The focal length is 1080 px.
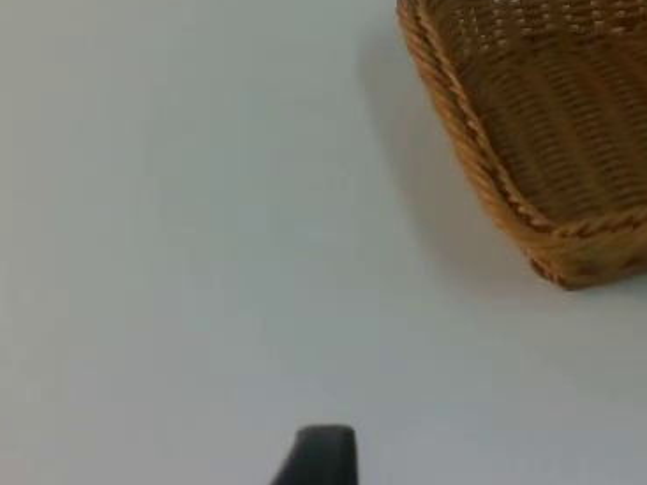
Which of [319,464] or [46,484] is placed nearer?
[319,464]

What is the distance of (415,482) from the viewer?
42.5 centimetres

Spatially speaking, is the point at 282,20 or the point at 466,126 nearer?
the point at 466,126

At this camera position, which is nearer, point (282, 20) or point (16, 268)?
point (16, 268)

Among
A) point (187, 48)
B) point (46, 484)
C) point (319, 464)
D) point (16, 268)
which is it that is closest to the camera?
point (319, 464)

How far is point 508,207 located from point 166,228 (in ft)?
0.55

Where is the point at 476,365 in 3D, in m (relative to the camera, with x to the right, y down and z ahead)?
(0.065, 0.052, 0.456)

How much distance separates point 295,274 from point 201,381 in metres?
0.07

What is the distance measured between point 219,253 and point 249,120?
0.284 ft

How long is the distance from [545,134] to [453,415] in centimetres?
15.8

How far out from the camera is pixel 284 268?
49.4 cm

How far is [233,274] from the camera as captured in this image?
494 millimetres

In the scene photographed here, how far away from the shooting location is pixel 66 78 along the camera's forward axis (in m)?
0.58

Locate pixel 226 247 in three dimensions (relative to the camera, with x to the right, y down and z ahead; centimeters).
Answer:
(-4.5, 0.2, 50.5)

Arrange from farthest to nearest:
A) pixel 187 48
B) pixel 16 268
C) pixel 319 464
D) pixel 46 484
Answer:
pixel 187 48
pixel 16 268
pixel 46 484
pixel 319 464

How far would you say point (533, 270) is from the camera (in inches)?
19.06

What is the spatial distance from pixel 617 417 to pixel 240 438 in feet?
0.50

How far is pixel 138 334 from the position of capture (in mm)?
477

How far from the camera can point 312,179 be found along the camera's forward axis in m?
0.53

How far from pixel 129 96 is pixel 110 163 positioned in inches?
1.89

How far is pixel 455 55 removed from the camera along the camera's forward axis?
0.54m

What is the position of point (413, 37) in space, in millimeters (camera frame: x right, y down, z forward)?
(42, -96, 503)

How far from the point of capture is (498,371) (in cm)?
45.4
